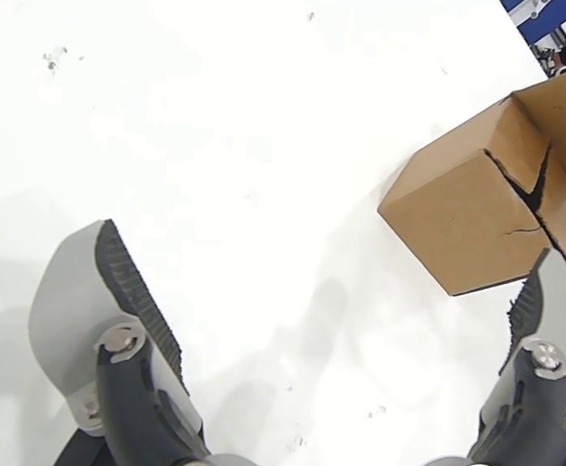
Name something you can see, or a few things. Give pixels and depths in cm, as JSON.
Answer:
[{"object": "carton", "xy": [481, 221], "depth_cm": 20.5}]

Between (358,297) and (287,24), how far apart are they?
0.184 metres

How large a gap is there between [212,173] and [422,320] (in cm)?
15.1

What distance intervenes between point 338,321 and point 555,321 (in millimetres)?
125

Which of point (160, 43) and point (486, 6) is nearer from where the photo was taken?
point (160, 43)

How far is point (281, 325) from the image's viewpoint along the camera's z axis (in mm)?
184

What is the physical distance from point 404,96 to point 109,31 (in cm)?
21.5

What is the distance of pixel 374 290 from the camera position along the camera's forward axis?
0.221m

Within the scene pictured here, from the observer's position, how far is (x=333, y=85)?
26.4 cm

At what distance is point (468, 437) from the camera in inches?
8.65

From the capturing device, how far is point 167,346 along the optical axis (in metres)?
0.092

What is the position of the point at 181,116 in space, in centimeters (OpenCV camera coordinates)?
(-4.8, -5.6, 19.5)

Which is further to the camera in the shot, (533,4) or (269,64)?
(533,4)

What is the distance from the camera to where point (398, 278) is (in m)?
0.234

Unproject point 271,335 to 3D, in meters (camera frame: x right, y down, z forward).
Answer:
(-0.005, 0.047, 0.180)

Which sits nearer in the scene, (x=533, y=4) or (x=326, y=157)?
(x=326, y=157)

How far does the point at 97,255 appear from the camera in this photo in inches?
3.76

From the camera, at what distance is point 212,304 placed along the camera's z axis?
0.171m
